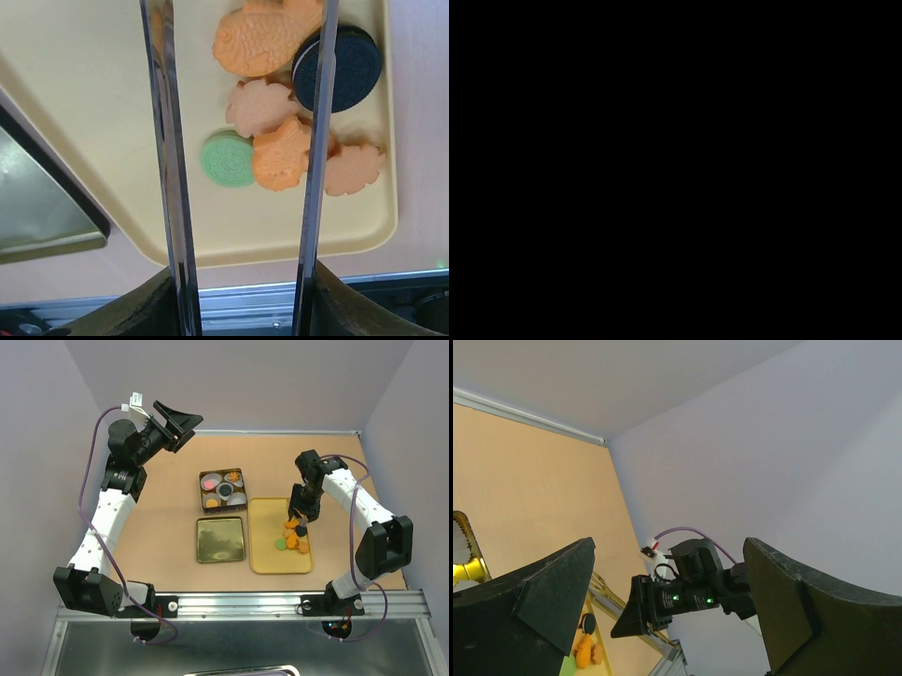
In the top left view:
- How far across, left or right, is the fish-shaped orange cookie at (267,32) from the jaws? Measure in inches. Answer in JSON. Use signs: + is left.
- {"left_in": -0.4}
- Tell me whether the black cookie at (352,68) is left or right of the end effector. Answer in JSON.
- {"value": "right"}
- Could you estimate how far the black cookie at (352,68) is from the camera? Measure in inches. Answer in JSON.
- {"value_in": 7.4}
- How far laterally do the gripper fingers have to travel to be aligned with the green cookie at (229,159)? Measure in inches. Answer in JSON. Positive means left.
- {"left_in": 0.6}
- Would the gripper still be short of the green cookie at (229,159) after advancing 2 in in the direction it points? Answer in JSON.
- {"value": true}
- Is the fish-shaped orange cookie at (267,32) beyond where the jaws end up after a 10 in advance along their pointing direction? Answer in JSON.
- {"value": false}
